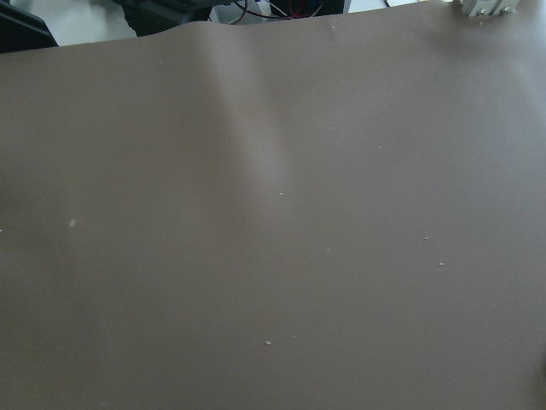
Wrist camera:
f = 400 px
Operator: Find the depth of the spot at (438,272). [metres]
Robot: 0.362 metres
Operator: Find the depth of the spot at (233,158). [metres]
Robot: 0.392 metres
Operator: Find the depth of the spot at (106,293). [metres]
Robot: 0.337 metres
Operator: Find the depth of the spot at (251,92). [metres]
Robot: 0.422 metres
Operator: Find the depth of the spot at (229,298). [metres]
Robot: 0.342 metres
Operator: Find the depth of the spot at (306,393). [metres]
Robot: 0.318 metres
